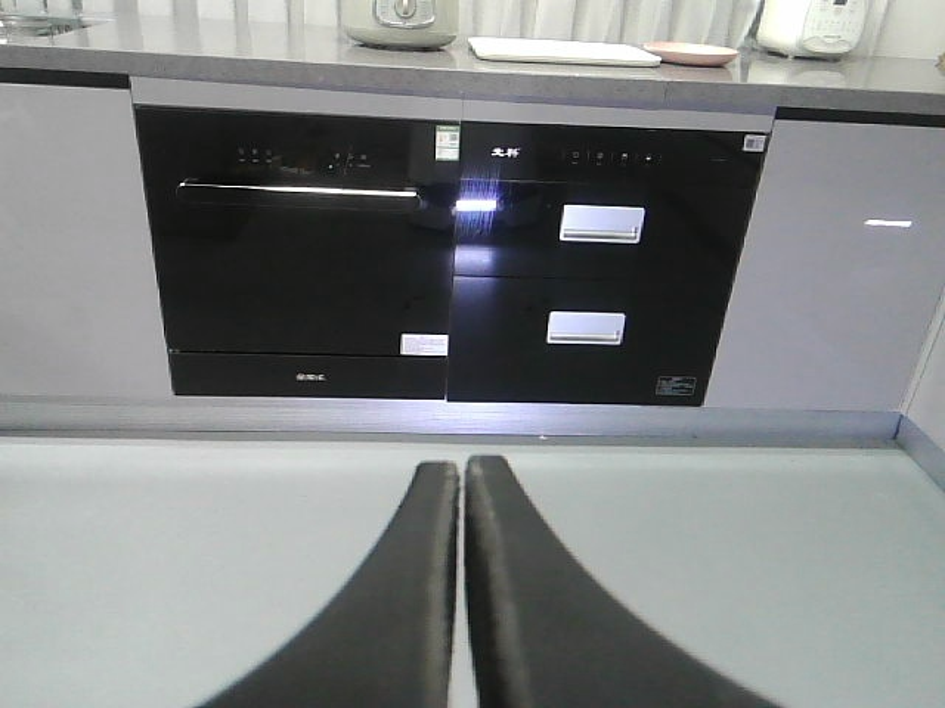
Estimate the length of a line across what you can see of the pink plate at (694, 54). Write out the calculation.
True span ≈ 18.7 cm
Endpoints: (644, 49), (733, 58)
Span in pixels = √((733 - 644)² + (58 - 49)²) = 89 px
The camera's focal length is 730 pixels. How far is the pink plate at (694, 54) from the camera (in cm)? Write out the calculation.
Depth = focal length × true span / span in pixels = 730 × 18.7 / 89 = 153.4 cm
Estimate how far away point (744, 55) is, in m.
1.754
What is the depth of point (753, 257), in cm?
150.8
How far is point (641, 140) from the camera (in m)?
1.387
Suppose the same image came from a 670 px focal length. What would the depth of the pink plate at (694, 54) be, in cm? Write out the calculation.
Depth = focal length × true span / span in pixels = 670 × 18.7 / 89 = 140.8 cm
